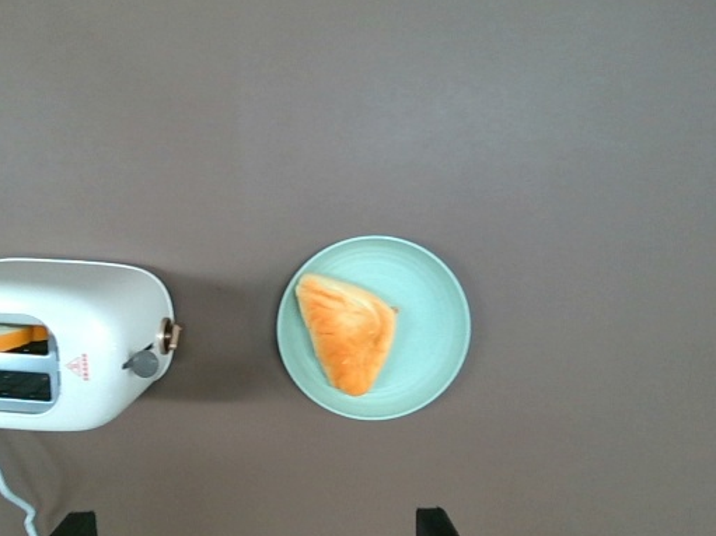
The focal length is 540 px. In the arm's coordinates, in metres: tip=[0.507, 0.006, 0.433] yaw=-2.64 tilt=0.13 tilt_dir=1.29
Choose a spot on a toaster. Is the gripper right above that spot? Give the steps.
Toaster: pixel (98, 318)
Going straight down, the gripper lands at: (325, 284)
Offset right in the picture: about -0.184 m
Offset up in the picture: about -0.009 m
Picture right, in the arm's axes = (cos(yaw), sin(yaw)) = (cos(-2.64), sin(-2.64)) = (-0.877, -0.481)
Picture up, in the arm's axes = (-sin(yaw), cos(yaw)) = (0.481, -0.877)
Move = offset right * picture right + offset up * picture up = -0.184 * (-0.877, -0.481) + (-0.009) * (0.481, -0.877) = (0.157, 0.096) m
Target = tip + move = (0.507, 0.006) + (0.157, 0.096) = (0.664, 0.102) m
Distance to move = sqrt(0.157^2 + 0.096^2) = 0.184 m
Lined up (within 0.02 m)? 0.184 >= 0.02, so no
